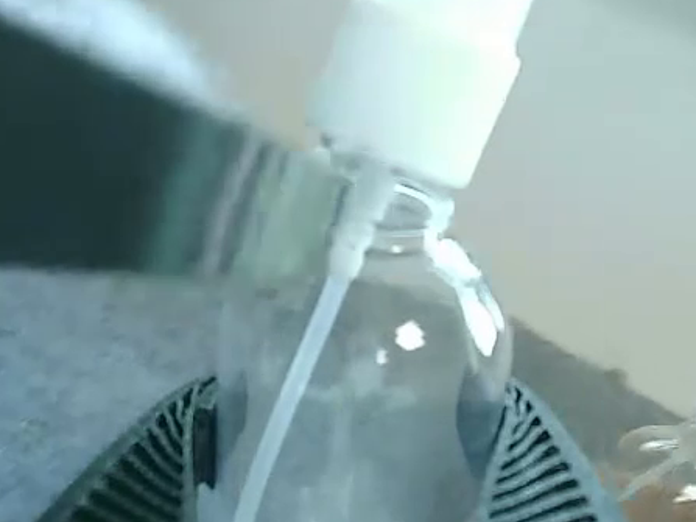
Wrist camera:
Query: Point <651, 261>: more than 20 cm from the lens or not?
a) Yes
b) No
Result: a)
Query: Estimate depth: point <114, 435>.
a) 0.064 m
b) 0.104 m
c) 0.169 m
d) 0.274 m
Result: d)
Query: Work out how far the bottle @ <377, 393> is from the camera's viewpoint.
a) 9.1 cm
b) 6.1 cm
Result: a)
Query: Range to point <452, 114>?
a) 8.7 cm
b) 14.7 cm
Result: a)
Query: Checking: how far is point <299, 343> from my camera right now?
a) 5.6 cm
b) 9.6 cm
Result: b)
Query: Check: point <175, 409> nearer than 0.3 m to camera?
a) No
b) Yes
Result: b)
